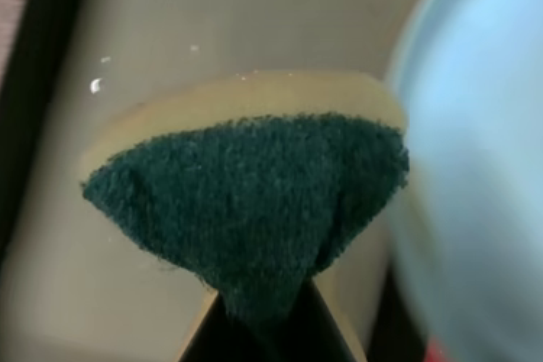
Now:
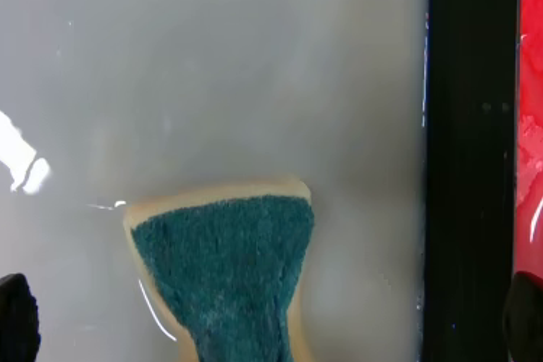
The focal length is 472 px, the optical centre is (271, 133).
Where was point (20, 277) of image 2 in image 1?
on the gripper
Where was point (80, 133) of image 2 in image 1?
[204, 13]
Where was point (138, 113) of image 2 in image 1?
[244, 9]
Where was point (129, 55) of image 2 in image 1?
out of view
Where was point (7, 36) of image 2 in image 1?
out of view
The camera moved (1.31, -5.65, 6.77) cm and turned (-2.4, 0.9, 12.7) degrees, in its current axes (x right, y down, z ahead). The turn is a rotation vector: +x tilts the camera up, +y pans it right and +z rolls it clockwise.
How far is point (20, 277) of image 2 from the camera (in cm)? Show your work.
In image 1: it moves with the camera, so can't triangulate
Estimated depth ≈ 9.1 cm
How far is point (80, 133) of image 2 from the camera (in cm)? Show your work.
In image 1: (204, 13)
Lens distortion: small
Corrected for the turn = (204, 13) rotated by (2.4, -0.9, -12.7) degrees = (168, 10)
Disparity in y = 10 − 133 = -123 px
Pixels from centre = 10 − 133 = -123 px
Depth = (focal length × move down − pixels from centre × move ahead) ÷ disparity = (472 × (-5.65) − (-123) × 6.77) ÷ (-123) = (-2666.8 − (-832.71)) ÷ (-123) = -1834.09 ÷ (-123) = 14.9 cm
